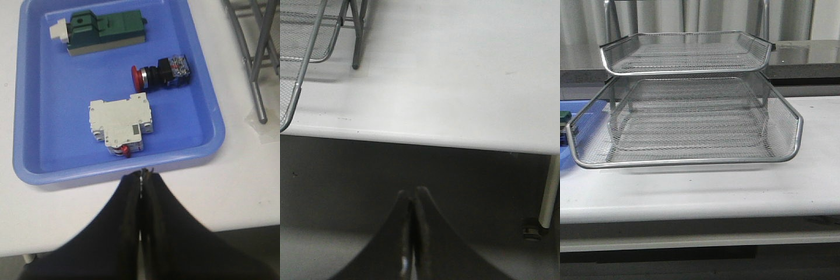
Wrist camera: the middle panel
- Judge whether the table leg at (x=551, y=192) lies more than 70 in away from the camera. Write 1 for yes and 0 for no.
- 0
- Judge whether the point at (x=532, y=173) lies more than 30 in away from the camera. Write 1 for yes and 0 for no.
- 1
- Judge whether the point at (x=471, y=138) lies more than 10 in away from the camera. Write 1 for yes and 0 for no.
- 1
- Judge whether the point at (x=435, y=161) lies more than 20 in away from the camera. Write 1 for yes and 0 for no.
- 1
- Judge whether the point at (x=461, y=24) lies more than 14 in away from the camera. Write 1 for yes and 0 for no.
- 1
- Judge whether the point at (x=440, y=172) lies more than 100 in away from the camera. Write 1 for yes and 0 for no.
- 0
